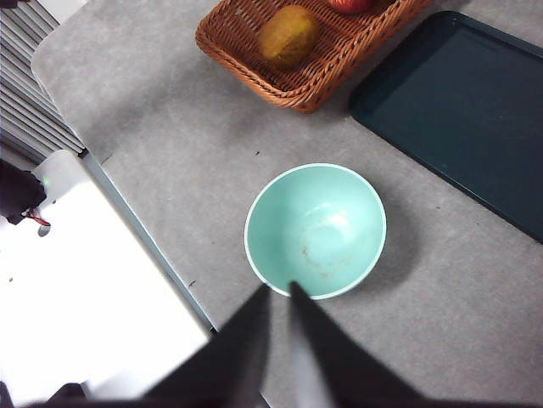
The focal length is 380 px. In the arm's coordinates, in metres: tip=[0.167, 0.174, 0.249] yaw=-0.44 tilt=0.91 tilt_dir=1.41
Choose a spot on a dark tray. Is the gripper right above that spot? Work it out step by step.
Dark tray: pixel (455, 98)
Where the gripper would land: (368, 365)
Offset right in the image ≈ 0.109 m
Offset up in the image ≈ 0.242 m
Image right, in the arm's axes = (cos(yaw), sin(yaw)) = (cos(-0.44), sin(-0.44)) = (0.905, -0.426)
Image up, in the arm's axes = (-sin(yaw), cos(yaw)) = (0.426, 0.905)
Move = offset right × image right + offset up × image up = 0.109 × (0.905, -0.426) + 0.242 × (0.426, 0.905) = (0.202, 0.173) m
Goal = tip + move = (0.167, 0.174) + (0.202, 0.173) = (0.369, 0.347) m
Length of the move = √(0.202² + 0.173²) = 0.266 m
Lined up (within 0.02 m)? 0.266 ≥ 0.02, so no
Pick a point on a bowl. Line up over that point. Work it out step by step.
Bowl: pixel (316, 224)
Where the gripper would land: (368, 365)
Offset right in the image ≈ -0.036 m
Offset up in the image ≈ 0.124 m
Image right, in the arm's axes = (cos(yaw), sin(yaw)) = (cos(-0.44), sin(-0.44)) = (0.905, -0.426)
Image up, in the arm's axes = (-sin(yaw), cos(yaw)) = (0.426, 0.905)
Move = offset right × image right + offset up × image up = -0.036 × (0.905, -0.426) + 0.124 × (0.426, 0.905) = (0.020, 0.128) m
Goal = tip + move = (0.167, 0.174) + (0.020, 0.128) = (0.187, 0.302) m
Length of the move = √(0.020² + 0.128²) = 0.130 m
Lined up already (within 0.02 m)? 0.130 ≥ 0.02, so no
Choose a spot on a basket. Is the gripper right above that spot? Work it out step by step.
Basket: pixel (226, 31)
Where the gripper would land: (368, 365)
Offset right in the image ≈ -0.128 m
Offset up in the image ≈ 0.377 m
Image right, in the arm's axes = (cos(yaw), sin(yaw)) = (cos(-0.44), sin(-0.44)) = (0.905, -0.426)
Image up, in the arm's axes = (-sin(yaw), cos(yaw)) = (0.426, 0.905)
Move = offset right × image right + offset up × image up = -0.128 × (0.905, -0.426) + 0.377 × (0.426, 0.905) = (0.045, 0.396) m
Goal = tip + move = (0.167, 0.174) + (0.045, 0.396) = (0.212, 0.570) m
Length of the move = √(0.045² + 0.396²) = 0.399 m
Lined up (within 0.02 m)? 0.399 ≥ 0.02, so no
